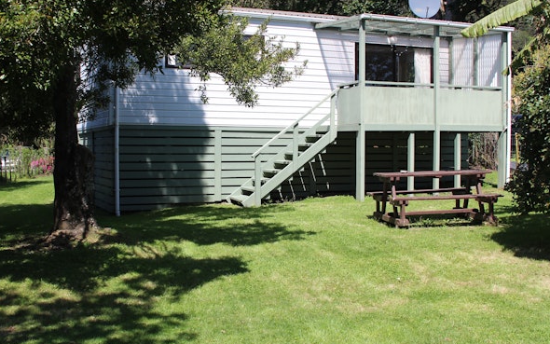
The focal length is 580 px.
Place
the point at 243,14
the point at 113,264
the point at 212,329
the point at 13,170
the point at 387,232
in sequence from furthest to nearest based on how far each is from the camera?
the point at 13,170, the point at 243,14, the point at 387,232, the point at 113,264, the point at 212,329

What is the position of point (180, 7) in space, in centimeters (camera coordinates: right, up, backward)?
(-112, 195, -676)

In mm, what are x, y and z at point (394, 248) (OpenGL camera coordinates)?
(1748, -1117, -8586)

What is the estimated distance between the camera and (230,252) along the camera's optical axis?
8.52 meters

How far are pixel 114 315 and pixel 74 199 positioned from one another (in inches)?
122

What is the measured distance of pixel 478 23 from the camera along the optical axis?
1147 centimetres

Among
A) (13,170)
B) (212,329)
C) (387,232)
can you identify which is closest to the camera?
(212,329)

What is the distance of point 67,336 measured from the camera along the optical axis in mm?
5361

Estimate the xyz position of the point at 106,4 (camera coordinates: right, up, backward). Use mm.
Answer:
(-1839, 1835, -6185)

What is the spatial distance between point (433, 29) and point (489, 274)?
8.61 metres

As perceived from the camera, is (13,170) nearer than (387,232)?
No

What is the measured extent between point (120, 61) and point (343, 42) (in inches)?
336

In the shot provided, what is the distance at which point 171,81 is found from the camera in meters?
14.1

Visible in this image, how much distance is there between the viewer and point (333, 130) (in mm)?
14001

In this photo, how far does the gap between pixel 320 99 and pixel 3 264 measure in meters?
9.69

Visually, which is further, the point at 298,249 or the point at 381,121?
the point at 381,121

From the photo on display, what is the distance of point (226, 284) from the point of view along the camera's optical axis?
6996 millimetres

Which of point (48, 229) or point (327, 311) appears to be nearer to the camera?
point (327, 311)

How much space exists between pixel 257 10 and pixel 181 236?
23.5ft

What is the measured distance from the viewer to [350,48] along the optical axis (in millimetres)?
15752

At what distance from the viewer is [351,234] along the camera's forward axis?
9441mm

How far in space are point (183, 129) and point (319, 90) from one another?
3782mm

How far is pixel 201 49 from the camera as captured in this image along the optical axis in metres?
10.1
